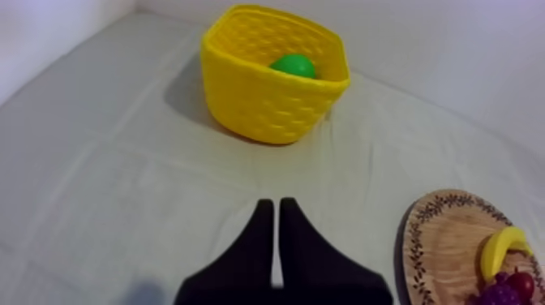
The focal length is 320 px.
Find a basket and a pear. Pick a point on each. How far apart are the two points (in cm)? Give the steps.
Basket: pixel (268, 105), depth ≈ 37.7 cm
Pear: pixel (293, 65), depth ≈ 48.1 cm
Difference in the image plane ≈ 9.1 cm
Depth difference = 48.1 - 37.7 = 10.4 cm
Total distance = √(difference in the image plane² + depth difference²) = √(9.1² + 10.4²) = 13.8 cm
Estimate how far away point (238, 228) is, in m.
0.33
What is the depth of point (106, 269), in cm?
25.4
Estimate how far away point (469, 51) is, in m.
0.60
